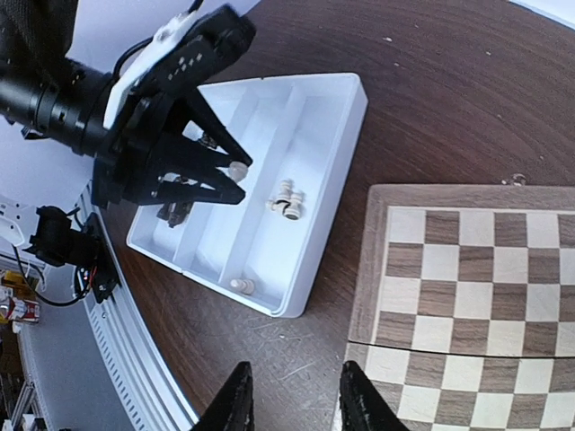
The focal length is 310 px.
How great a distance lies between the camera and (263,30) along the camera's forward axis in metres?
0.497

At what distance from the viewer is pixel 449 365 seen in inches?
7.66

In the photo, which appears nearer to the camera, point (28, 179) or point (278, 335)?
point (278, 335)

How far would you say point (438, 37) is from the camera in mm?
327

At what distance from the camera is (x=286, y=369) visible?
0.906 ft

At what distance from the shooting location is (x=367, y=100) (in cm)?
34.3

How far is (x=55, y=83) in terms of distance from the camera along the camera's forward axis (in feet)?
0.453

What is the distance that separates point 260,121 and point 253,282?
0.215m

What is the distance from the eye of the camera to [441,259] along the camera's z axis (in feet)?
0.745

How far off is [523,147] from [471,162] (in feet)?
0.203

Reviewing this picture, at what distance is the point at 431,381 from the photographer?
196 millimetres

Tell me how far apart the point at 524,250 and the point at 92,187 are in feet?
1.038

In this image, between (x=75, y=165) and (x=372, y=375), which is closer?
(x=372, y=375)

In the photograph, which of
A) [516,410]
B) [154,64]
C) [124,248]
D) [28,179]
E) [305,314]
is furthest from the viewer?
[28,179]

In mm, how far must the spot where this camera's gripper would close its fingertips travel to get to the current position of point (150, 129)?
150

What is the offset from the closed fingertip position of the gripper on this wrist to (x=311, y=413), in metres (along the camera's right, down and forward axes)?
(0.017, 0.138, 0.157)

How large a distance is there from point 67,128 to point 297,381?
11.28 inches

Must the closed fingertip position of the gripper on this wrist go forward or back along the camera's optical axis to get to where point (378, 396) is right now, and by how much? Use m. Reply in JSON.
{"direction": "back", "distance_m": 0.024}

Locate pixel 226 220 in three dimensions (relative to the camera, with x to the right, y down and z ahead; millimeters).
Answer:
(-79, 9, 369)

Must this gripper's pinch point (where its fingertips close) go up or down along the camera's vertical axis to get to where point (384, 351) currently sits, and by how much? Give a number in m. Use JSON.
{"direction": "down", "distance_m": 0.057}

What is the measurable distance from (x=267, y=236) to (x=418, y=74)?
26.4 centimetres

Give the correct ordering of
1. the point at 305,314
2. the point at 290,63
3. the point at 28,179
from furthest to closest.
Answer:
the point at 28,179 > the point at 290,63 > the point at 305,314

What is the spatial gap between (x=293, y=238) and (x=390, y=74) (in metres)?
0.235

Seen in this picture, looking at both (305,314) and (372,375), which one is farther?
(305,314)

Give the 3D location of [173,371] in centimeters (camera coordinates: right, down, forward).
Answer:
(-15.0, 20.2, 33.4)

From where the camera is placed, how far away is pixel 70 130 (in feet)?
0.505

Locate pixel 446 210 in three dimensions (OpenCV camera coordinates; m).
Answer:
(0.133, -0.002, 0.239)
